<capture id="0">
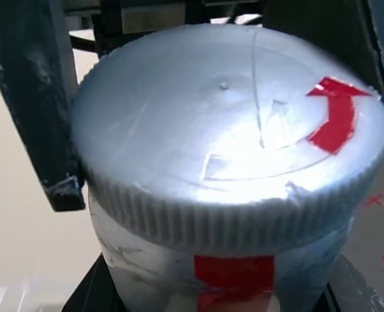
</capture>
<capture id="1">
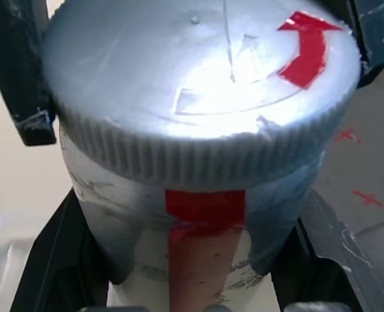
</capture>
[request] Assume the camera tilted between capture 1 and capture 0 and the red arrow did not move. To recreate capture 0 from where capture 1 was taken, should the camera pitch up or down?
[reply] Up.
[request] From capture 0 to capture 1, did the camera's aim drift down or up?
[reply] Down.
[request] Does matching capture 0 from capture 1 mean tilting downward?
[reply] No.
